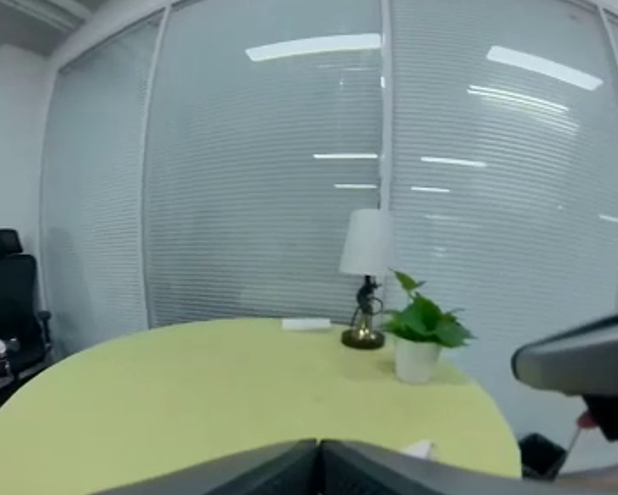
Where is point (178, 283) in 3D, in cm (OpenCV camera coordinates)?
(-59.8, 14.7, 113.3)

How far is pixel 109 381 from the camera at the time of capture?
1.375 ft

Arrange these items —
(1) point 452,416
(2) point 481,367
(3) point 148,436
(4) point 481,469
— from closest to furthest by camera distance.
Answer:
(4) point 481,469
(3) point 148,436
(1) point 452,416
(2) point 481,367

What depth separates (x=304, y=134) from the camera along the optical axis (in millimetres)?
1017

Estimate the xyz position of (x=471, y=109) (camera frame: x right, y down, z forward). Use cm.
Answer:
(59.0, -53.7, 88.2)

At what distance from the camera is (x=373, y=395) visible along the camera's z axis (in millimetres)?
431

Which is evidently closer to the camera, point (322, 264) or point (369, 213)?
point (369, 213)

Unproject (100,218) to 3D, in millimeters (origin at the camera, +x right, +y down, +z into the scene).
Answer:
(-1120, -205, 1252)

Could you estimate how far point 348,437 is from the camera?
310mm

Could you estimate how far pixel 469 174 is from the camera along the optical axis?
88.4cm

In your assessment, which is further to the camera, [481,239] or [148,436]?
[481,239]

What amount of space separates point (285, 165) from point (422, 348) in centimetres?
82.2

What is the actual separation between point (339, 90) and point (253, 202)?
0.55 metres

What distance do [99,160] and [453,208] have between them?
1.74 meters

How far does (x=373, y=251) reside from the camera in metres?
0.68

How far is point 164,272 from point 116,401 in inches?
34.37

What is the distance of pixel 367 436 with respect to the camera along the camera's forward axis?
0.31 meters

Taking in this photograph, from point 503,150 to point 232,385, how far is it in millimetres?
1145

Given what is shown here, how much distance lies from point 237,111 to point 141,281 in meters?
0.89

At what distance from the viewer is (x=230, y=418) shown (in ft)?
1.14

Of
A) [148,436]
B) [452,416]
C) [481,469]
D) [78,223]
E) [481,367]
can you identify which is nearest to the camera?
[481,469]

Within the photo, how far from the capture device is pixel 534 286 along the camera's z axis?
0.82 metres
